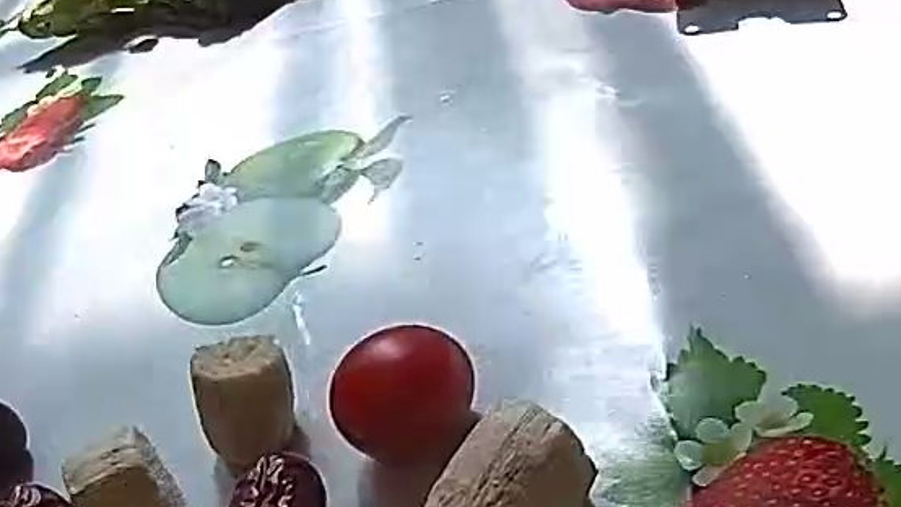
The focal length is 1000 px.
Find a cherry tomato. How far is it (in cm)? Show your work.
Pixel: (396, 389)
Opposite edges: (330, 393), (472, 393)
Size in pixels = 472 - 330 = 142 px
Actual size ≈ 3.1 cm
Distance = focal length * actual size / size in pixels = 1000 * 3.1 / 142 = 21.8 cm
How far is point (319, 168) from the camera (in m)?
0.316
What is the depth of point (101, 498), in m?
0.206
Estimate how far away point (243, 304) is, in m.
0.279
